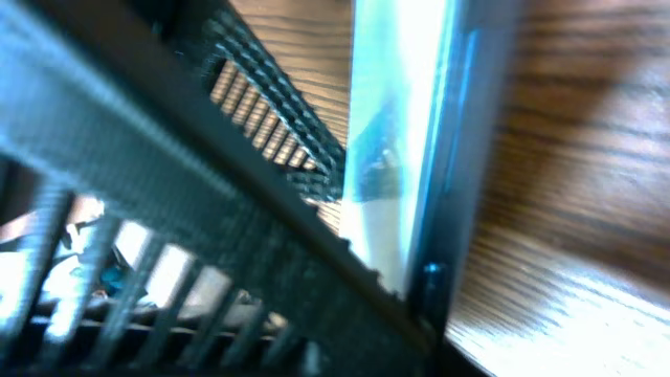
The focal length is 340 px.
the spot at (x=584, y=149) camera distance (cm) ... 9
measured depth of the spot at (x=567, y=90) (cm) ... 9
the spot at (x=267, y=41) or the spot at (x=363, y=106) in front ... spot at (x=363, y=106)
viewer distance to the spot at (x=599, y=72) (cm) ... 8
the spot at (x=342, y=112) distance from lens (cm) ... 15
